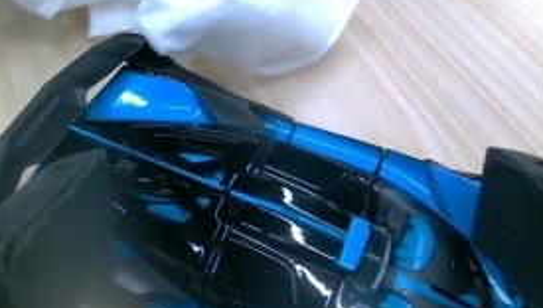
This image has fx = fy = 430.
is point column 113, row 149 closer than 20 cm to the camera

Yes.

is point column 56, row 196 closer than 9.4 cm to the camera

Yes.

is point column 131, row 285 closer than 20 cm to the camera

Yes.

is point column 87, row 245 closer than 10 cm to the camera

Yes.

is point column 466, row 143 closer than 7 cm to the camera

No.

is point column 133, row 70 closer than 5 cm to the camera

No.

